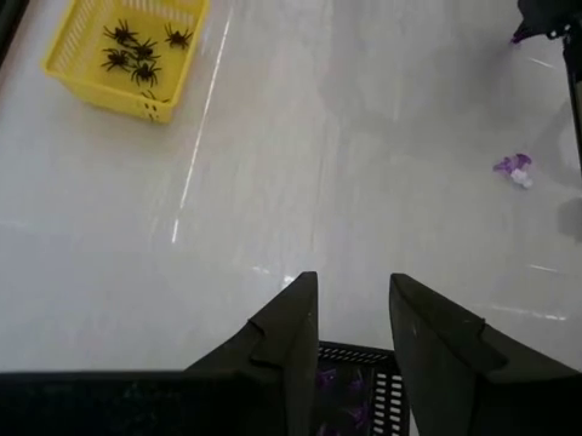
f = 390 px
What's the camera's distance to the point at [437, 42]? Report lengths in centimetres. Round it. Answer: About 55 cm.
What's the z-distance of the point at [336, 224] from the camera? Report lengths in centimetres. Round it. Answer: About 43 cm.
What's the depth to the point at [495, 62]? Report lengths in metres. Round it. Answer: About 0.56 m.
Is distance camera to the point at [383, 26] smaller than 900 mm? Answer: Yep.
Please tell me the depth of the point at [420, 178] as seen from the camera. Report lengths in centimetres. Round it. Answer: About 47 cm.
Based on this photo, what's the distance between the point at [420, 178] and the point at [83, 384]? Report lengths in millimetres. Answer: About 474 mm.
